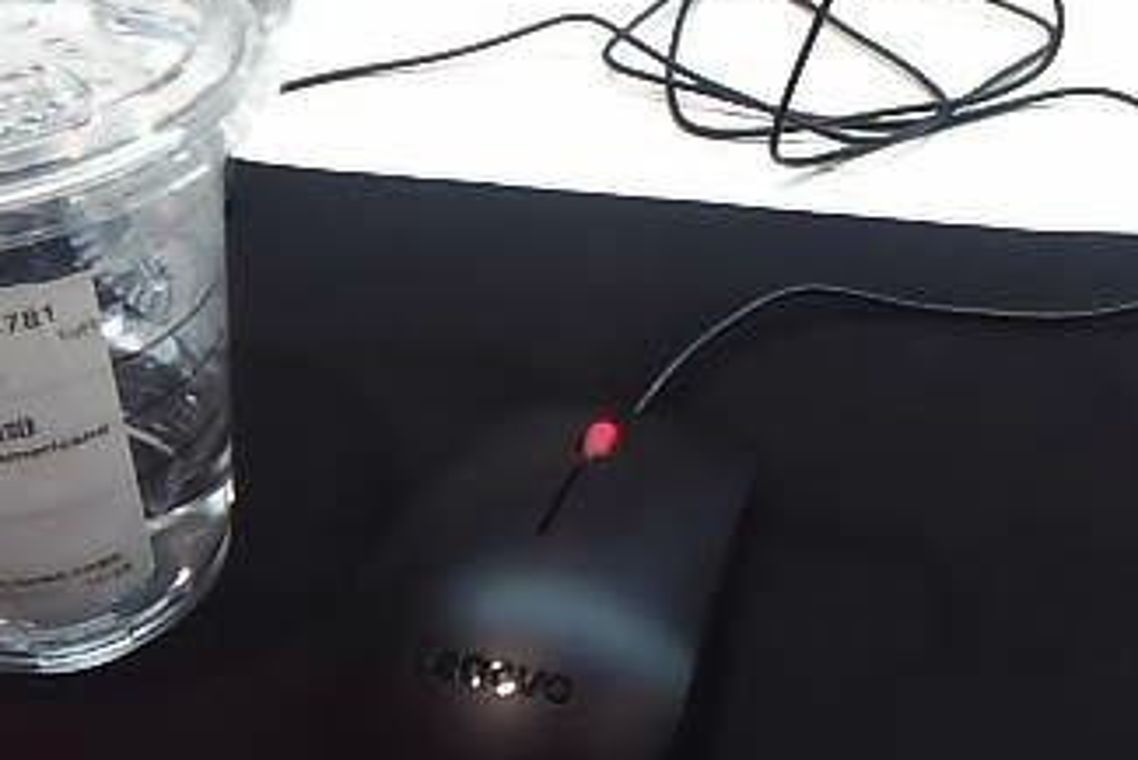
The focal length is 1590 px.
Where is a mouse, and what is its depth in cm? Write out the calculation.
Location: (544, 579)
Endpoints: (373, 566), (699, 660)
Size in the image = √((699 − 373)² + (660 − 566)²) = 339 px
Real size ≈ 5.7 cm
Distance from the camera = focal length × real size / size in the image = 1590 × 5.7 / 339 = 26.7 cm
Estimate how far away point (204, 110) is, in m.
0.235
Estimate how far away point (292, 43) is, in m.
0.500
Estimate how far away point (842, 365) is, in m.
0.355
